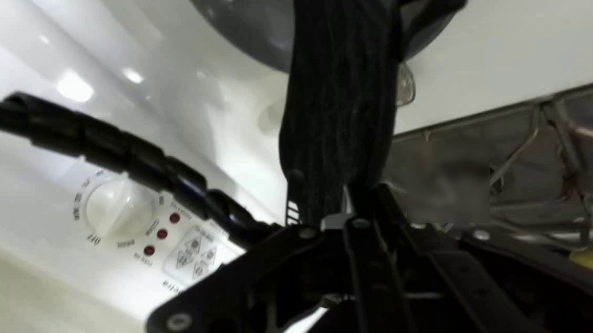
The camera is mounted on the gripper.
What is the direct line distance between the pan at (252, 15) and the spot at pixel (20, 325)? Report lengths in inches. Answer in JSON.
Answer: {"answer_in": 12.3}
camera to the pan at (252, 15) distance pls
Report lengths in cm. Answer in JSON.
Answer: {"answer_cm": 27.7}
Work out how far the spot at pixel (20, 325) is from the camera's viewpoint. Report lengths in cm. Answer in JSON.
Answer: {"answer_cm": 31.5}
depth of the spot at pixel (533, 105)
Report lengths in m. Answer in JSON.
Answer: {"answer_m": 0.343}
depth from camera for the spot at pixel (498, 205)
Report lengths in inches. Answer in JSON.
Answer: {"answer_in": 18.5}
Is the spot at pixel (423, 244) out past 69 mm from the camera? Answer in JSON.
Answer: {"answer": true}
